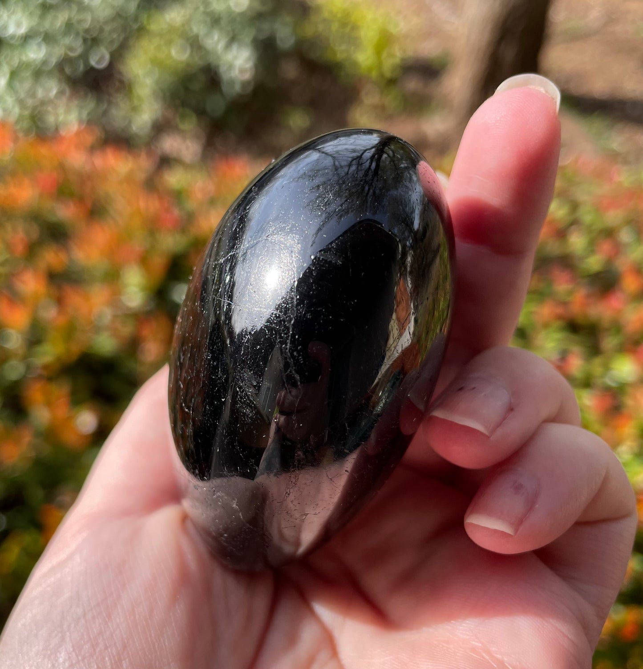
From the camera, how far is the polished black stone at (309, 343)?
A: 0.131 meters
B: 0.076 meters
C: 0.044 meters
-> A: 0.131 meters
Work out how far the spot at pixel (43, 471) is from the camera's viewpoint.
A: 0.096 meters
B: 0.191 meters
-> B: 0.191 meters
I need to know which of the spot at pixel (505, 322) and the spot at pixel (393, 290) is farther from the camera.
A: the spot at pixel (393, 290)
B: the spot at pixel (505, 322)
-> B: the spot at pixel (505, 322)
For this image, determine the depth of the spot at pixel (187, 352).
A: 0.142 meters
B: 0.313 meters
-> A: 0.142 meters
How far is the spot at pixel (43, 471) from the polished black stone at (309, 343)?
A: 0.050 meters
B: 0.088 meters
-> B: 0.088 meters
